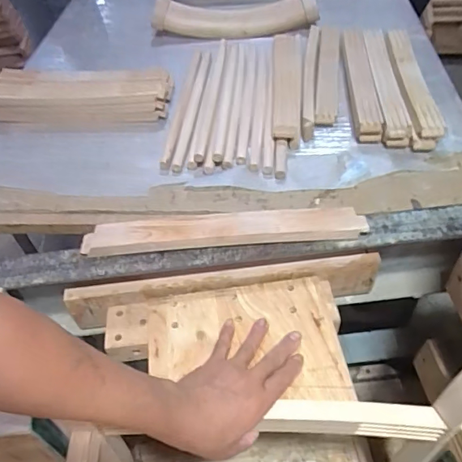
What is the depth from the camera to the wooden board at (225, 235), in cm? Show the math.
Edges: (83, 240), (366, 220)
Actual size across the view ≈ 39.9 cm
Size in pixels = sqrt((366 - 83)^2 + (240 - 220)^2) = 284 px
Focal length ≈ 450 px
Depth = focal length * actual size / size in pixels = 450 * 39.9 / 284 = 63.2 cm
